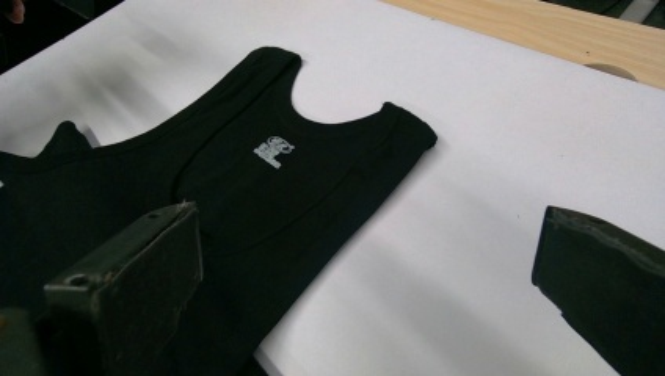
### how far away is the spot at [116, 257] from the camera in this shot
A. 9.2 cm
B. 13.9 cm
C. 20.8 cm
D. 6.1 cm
D.

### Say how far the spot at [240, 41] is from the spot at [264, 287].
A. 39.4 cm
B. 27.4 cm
B.

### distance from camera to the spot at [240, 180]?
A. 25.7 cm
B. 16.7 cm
A.

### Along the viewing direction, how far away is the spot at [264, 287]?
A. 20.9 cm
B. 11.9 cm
A.

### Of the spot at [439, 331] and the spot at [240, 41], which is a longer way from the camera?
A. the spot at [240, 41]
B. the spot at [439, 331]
A.

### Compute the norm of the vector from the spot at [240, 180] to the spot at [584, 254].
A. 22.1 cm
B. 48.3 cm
A.

